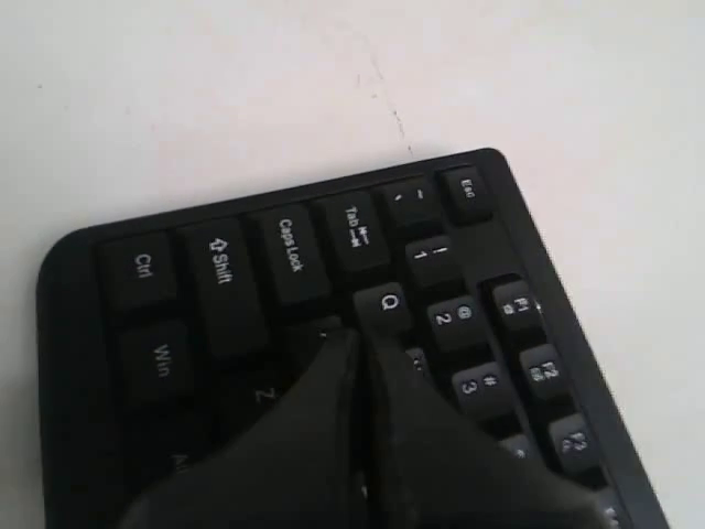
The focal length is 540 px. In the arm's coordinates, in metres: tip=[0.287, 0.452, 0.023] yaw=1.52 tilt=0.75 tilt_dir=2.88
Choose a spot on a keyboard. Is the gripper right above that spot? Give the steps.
Keyboard: at (221, 277)
Where the gripper would land: (327, 407)
Gap right in the image ≈ -0.033 m
Gap up in the image ≈ 0.029 m
Image right, in the arm's axes = (cos(yaw), sin(yaw)) = (cos(1.52), sin(1.52)) = (0.051, 0.999)
Image up, in the arm's axes = (-sin(yaw), cos(yaw)) = (-0.999, 0.051)
Move = gap right · image right + gap up · image up = -0.033 · (0.051, 0.999) + 0.029 · (-0.999, 0.051) = (-0.031, -0.031) m
Goal = tip + move = (0.287, 0.452) + (-0.031, -0.031) = (0.256, 0.421) m
Length of the move = √((-0.031)² + (-0.031)²) = 0.044 m
Lined up (within 0.02 m)? 0.044 ≥ 0.02, so no
